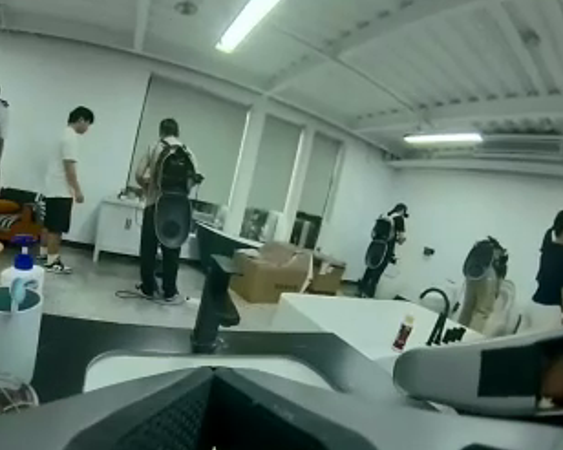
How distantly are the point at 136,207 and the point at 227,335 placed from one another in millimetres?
2760

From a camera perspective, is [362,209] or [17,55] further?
[362,209]

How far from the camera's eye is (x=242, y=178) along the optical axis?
13.194 feet

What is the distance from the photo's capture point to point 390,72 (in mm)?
2985

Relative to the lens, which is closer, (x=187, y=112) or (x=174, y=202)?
(x=174, y=202)

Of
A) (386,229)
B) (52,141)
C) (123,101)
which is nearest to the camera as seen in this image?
(52,141)

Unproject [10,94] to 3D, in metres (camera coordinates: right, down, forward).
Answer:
(-3.124, -1.672, 2.117)

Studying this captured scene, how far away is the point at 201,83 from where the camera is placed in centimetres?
351.5

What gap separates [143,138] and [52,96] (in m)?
1.307

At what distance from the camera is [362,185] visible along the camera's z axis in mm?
5180

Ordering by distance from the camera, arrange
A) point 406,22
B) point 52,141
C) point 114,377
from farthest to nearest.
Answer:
point 52,141 > point 406,22 > point 114,377

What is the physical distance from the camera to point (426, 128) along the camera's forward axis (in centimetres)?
395.1

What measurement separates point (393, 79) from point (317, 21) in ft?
4.141

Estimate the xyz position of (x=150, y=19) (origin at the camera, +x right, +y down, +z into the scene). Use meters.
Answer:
(-1.290, -2.296, 2.393)

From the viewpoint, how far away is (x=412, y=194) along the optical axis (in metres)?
5.274

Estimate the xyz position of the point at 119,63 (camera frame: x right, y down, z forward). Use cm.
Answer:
(-196.0, -214.7, 285.8)

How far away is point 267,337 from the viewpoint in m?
0.618

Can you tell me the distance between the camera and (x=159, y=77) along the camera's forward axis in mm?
3240

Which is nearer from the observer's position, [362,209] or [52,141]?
[52,141]

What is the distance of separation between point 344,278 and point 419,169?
2.495 meters

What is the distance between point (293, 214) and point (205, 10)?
314.5 centimetres

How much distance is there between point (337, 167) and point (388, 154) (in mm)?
1305

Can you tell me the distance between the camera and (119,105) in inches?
116.65
